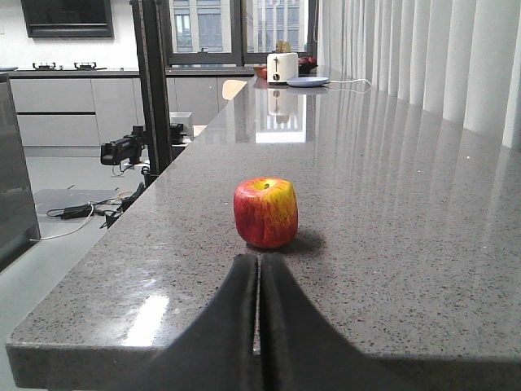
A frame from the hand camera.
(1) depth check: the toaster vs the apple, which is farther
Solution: toaster
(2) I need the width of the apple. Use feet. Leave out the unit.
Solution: 0.2
